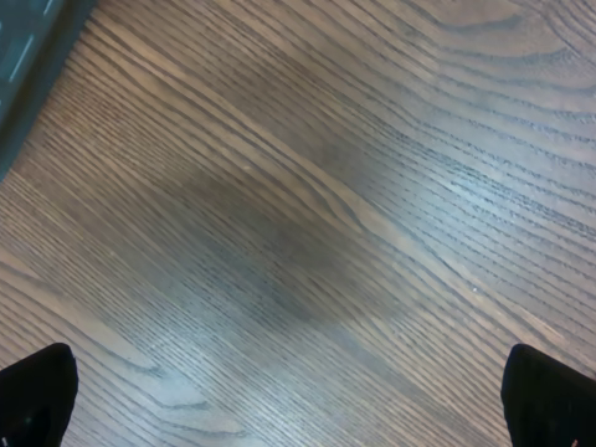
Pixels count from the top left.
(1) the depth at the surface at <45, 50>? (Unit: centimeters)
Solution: 21.4 cm
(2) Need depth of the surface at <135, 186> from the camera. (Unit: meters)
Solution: 0.246 m
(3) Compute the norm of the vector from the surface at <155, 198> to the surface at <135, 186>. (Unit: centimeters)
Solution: 1.4 cm
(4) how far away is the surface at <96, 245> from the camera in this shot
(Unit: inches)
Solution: 10.0 in
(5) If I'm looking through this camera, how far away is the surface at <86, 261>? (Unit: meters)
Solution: 0.255 m
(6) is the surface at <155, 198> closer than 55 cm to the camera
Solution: yes
